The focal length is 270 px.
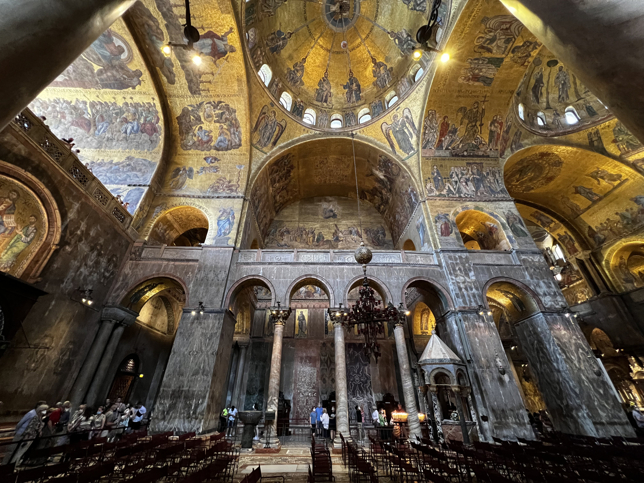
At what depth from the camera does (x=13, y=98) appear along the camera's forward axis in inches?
72.0

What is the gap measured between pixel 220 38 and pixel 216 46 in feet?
1.25

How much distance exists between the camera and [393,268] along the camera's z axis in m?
12.1

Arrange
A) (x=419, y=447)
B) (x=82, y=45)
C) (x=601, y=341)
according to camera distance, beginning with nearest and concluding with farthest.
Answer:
(x=82, y=45) < (x=419, y=447) < (x=601, y=341)

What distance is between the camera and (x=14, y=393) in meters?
7.21

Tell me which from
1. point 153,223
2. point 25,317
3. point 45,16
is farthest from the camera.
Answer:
point 153,223

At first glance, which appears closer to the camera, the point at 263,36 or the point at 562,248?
the point at 263,36

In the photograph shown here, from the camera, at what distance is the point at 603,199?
14.7 m

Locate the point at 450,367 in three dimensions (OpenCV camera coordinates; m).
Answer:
(4.43, 4.33, 9.44)

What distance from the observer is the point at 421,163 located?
14.0 meters

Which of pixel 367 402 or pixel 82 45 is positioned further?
pixel 367 402

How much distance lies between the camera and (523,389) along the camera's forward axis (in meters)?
17.7

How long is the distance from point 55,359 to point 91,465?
16.1ft

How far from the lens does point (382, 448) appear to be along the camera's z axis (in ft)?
19.8

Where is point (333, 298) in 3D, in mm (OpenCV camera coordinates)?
(491, 2377, 11383)

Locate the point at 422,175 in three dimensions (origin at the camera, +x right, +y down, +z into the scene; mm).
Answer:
(5109, -3328, 13906)

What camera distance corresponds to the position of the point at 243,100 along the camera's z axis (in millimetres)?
12914

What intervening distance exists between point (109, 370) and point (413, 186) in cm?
1566

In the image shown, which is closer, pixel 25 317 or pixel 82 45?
pixel 82 45

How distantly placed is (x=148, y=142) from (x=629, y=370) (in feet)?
85.5

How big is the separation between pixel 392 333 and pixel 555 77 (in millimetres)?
15257

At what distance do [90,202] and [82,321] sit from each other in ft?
13.4

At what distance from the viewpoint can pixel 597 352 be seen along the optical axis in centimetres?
1454
